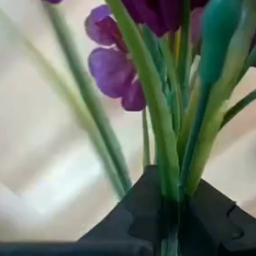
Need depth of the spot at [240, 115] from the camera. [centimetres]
19.6
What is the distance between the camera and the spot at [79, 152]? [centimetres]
21.2
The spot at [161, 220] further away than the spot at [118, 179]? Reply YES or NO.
NO
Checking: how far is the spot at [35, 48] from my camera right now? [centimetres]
19.0
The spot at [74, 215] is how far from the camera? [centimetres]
23.0
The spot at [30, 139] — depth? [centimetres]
21.1
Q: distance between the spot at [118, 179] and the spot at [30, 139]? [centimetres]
6.8
